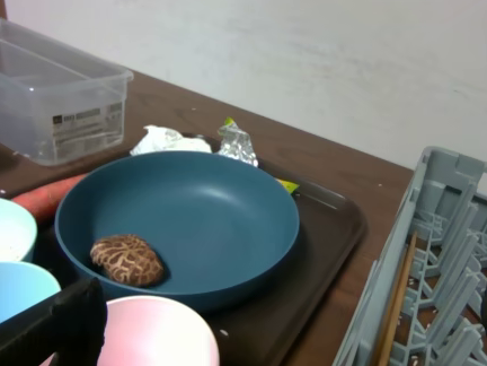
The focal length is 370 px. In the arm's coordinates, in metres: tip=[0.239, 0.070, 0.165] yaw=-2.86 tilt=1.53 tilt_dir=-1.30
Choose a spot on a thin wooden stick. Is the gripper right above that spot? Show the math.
Thin wooden stick: pixel (381, 356)
Spot straight below the gripper: below the picture
Error right in the picture ≈ 0.084 m
Error up in the picture ≈ 0.101 m
Picture right, in the arm's axes = (cos(yaw), sin(yaw)) = (cos(-2.86), sin(-2.86)) = (-0.961, -0.278)
Picture up, in the arm's axes = (-sin(yaw), cos(yaw)) = (0.278, -0.961)
Move = error right * picture right + error up * picture up = 0.084 * (-0.961, -0.278) + 0.101 * (0.278, -0.961) = (-0.053, -0.120) m
New position = tip + move = (0.239, 0.070) + (-0.053, -0.120) = (0.186, -0.050) m
Length of the move = sqrt((-0.053)^2 + (-0.120)^2) = 0.131 m
Lined up (within 0.02 m)? 0.131 >= 0.02, so no
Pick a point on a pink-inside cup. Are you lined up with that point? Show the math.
Pink-inside cup: pixel (160, 345)
Spot straight below the gripper: below the picture
Error right in the picture ≈ -0.051 m
Error up in the picture ≈ 0.049 m
Picture right, in the arm's axes = (cos(yaw), sin(yaw)) = (cos(-2.86), sin(-2.86)) = (-0.961, -0.278)
Picture up, in the arm's axes = (-sin(yaw), cos(yaw)) = (0.278, -0.961)
Move = error right * picture right + error up * picture up = -0.051 * (-0.961, -0.278) + 0.049 * (0.278, -0.961) = (0.063, -0.033) m
New position = tip + move = (0.239, 0.070) + (0.063, -0.033) = (0.302, 0.037) m
Length of the move = sqrt(0.063^2 + (-0.033)^2) = 0.071 m
Lined up (within 0.02 m)? 0.071 >= 0.02, so no
